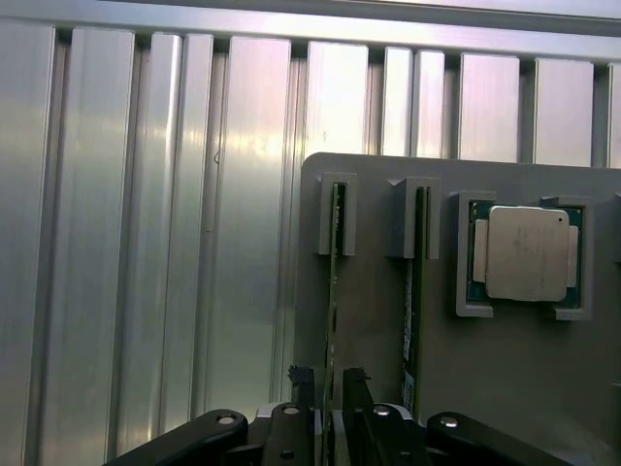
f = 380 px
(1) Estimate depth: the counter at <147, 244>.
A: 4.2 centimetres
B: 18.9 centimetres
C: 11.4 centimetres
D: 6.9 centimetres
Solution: B
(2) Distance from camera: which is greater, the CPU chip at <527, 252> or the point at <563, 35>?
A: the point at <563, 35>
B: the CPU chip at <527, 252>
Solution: A
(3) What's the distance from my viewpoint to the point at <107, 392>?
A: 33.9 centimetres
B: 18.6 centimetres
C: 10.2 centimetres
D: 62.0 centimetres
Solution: B
